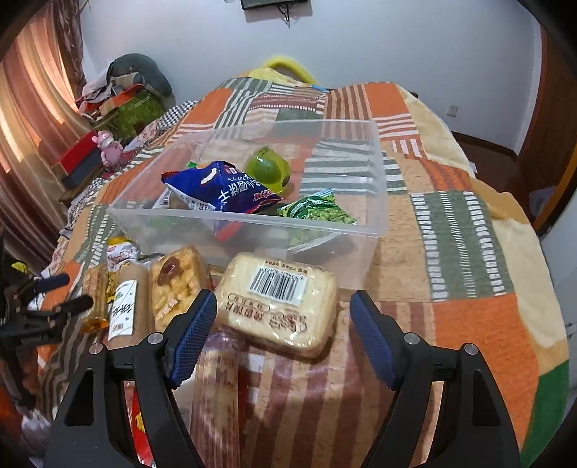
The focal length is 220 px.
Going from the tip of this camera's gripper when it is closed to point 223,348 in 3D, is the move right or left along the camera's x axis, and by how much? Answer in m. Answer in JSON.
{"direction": "left", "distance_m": 0.039}

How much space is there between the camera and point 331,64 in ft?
3.574

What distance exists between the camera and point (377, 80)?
43.66 inches

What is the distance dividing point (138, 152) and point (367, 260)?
1.048m

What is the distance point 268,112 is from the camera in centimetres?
48.4

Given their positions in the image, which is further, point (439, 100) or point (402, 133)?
point (439, 100)

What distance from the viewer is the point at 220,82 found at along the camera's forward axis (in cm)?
127.6

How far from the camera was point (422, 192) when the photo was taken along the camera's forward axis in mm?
208

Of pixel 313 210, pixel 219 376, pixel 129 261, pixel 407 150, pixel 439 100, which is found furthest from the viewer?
pixel 439 100

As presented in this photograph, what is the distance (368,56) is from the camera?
3.226 feet

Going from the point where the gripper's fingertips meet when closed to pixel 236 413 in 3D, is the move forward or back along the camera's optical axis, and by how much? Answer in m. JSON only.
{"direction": "back", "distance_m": 0.033}

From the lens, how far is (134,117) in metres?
1.137

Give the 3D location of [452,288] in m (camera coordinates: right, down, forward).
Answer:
(0.142, 0.041, 0.144)

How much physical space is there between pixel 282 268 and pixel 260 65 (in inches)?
61.62

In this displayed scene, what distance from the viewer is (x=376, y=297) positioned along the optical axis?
0.155m

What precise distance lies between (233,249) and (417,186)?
207 millimetres

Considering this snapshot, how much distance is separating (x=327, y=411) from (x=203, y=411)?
0.073 meters

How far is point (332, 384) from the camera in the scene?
118 mm

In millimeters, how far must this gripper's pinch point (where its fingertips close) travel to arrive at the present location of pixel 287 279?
14

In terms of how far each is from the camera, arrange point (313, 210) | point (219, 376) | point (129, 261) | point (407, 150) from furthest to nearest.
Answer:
1. point (407, 150)
2. point (129, 261)
3. point (313, 210)
4. point (219, 376)

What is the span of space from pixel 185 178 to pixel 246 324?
14.5 centimetres

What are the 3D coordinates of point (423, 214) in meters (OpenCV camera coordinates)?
(0.143, -0.025, 0.192)

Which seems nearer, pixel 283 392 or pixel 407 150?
pixel 283 392

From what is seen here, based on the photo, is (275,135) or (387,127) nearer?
(275,135)

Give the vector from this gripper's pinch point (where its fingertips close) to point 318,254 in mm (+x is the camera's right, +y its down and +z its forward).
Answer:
(22, -27, 12)

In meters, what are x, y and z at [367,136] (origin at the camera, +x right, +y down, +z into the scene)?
(0.092, -0.111, 0.212)

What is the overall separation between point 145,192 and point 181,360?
0.227 meters
